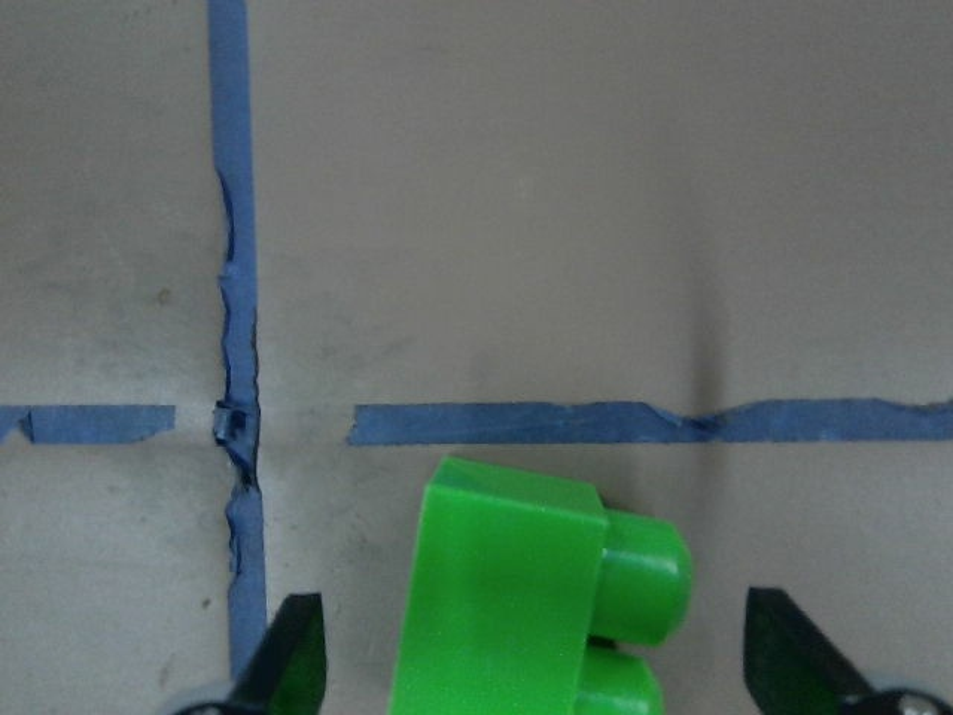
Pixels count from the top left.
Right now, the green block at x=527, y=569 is 2.7 cm from the gripper tips.
